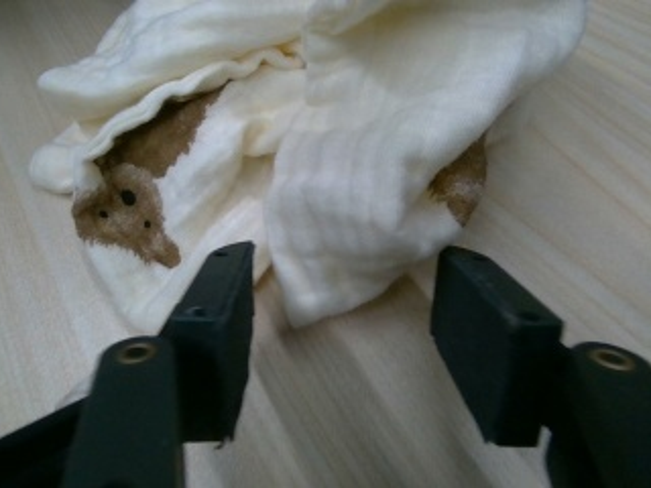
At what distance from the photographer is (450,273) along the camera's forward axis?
83mm

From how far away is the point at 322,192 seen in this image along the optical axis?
0.08 metres

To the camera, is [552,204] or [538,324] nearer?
[538,324]

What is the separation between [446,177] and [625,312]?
64 mm

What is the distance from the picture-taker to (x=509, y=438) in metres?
0.07

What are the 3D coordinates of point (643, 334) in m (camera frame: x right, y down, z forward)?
(0.076, 0.022, 0.109)

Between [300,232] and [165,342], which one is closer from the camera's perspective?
[165,342]

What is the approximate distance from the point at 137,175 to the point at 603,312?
0.12 meters

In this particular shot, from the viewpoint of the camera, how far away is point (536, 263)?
0.12m

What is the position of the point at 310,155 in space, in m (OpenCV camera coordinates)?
(-0.003, -0.018, 0.088)

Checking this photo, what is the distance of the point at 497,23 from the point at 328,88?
0.04m

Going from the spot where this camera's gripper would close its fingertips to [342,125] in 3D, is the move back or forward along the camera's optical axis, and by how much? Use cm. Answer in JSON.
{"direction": "back", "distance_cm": 2.0}

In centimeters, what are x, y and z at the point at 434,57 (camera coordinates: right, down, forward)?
(2.2, -3.8, 9.1)

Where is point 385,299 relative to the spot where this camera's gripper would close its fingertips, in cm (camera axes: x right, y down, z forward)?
(1.3, 0.6, 0.4)

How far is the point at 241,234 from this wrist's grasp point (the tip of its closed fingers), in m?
0.03

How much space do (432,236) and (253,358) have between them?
5.6 cm

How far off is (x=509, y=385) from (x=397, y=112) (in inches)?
2.09

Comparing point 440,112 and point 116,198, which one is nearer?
point 440,112

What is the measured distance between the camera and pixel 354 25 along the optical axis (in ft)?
0.32

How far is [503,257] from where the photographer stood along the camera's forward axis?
0.12 meters

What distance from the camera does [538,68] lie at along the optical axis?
8.9 centimetres

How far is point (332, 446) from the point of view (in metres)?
0.10

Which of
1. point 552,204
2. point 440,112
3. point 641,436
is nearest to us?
point 641,436

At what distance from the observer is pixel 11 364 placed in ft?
0.38

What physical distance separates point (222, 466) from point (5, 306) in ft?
0.27

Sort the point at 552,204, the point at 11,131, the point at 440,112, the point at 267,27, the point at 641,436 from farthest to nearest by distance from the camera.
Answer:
the point at 11,131
the point at 552,204
the point at 267,27
the point at 440,112
the point at 641,436

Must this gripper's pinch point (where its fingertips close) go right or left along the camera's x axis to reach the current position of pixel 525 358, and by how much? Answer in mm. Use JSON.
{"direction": "right", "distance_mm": 27}
